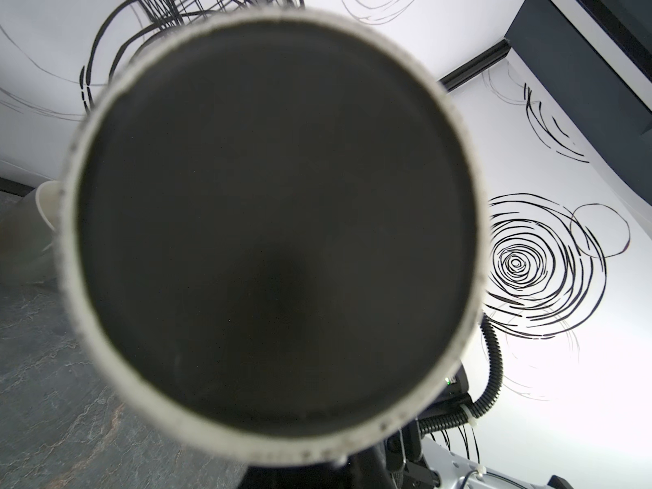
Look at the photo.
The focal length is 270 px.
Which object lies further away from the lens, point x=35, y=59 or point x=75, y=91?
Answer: It's point x=75, y=91.
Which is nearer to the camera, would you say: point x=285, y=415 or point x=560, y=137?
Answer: Point x=285, y=415, I think.
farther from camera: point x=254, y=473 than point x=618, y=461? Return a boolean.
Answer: false
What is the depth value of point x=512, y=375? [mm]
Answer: Point x=512, y=375 sits about 624 mm away.
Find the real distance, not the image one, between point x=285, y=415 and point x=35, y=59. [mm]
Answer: Roughly 437 mm in a straight line.
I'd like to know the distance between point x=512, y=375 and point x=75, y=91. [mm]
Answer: Estimated: 904 mm.
